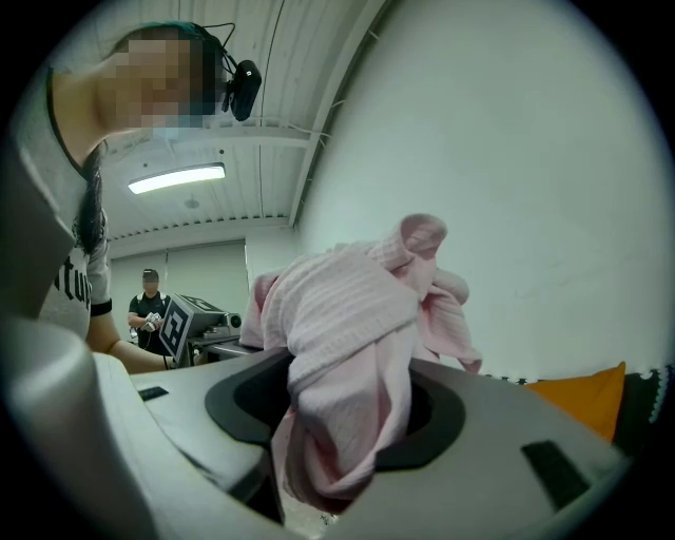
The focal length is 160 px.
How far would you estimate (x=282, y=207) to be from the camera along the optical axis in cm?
318.4

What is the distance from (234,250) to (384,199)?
3.399 m

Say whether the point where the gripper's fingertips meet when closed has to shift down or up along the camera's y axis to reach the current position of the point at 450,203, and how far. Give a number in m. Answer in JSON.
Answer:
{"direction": "up", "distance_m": 0.329}

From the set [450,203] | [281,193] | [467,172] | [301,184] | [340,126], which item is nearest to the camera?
[467,172]

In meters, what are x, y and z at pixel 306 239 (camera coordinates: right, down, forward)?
(-0.559, -0.543, 2.843)

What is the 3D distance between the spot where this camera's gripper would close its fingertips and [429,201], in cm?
78.3

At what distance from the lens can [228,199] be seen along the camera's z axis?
2420 millimetres

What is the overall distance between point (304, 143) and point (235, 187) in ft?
4.719

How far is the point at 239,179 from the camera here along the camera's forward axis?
206.9 cm

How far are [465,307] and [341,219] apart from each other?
127.2 cm

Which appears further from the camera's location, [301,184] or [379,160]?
[301,184]

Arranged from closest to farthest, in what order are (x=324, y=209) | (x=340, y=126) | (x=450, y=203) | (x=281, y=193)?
1. (x=450, y=203)
2. (x=340, y=126)
3. (x=324, y=209)
4. (x=281, y=193)

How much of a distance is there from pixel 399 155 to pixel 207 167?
73.07 inches

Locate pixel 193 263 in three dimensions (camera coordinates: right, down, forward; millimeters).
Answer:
(-3093, -141, 2745)

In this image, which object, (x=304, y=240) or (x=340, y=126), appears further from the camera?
(x=304, y=240)

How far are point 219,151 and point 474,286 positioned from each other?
2669 mm

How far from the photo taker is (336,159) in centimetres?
146.2

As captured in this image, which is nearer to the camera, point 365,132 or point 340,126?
point 365,132

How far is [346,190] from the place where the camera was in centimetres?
136.9

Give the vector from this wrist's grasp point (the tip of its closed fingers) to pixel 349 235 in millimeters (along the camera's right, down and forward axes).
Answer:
(120, -357, 1294)

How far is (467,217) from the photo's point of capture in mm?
491

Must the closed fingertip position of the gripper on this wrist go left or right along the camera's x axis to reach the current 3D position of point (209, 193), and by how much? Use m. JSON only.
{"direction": "left", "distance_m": 2.117}

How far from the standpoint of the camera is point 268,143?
1.420 m

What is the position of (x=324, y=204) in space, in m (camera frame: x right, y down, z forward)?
(-0.158, -0.817, 1.891)

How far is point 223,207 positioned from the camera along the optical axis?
8.370ft

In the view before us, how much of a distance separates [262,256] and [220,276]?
100.2cm

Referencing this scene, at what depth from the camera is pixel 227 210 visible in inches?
106.37
